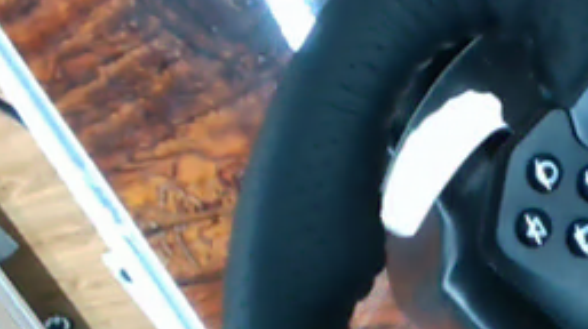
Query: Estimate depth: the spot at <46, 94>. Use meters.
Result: Roughly 0.595 meters from the viewpoint.
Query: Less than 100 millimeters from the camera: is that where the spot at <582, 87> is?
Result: Nope
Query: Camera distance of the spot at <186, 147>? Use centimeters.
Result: Looks like 56.4 centimeters.
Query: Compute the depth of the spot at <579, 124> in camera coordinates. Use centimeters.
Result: Looks like 20.6 centimeters.
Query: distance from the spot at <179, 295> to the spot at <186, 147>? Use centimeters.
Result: 11.2 centimeters
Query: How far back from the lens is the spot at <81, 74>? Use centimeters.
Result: I'd say 57.3 centimeters.
